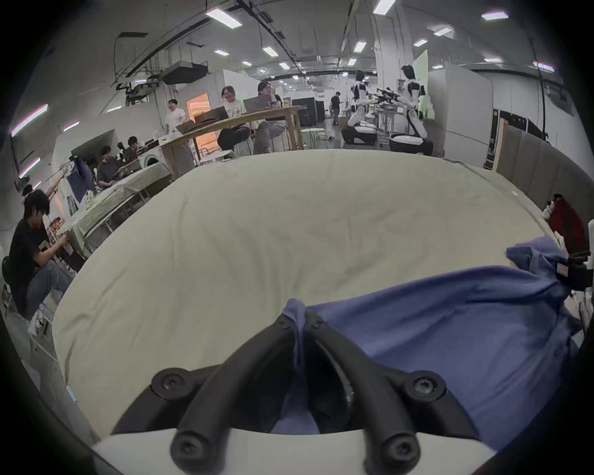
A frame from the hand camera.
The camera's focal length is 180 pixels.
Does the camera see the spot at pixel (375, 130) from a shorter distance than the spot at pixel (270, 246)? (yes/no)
no

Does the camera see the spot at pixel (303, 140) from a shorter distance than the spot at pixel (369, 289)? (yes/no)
no

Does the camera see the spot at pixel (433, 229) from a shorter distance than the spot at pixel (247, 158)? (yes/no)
yes

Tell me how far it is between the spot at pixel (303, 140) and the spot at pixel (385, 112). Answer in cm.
208.7 centimeters

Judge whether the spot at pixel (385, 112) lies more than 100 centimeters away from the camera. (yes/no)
yes

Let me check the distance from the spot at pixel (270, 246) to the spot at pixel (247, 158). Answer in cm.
72.4 centimeters

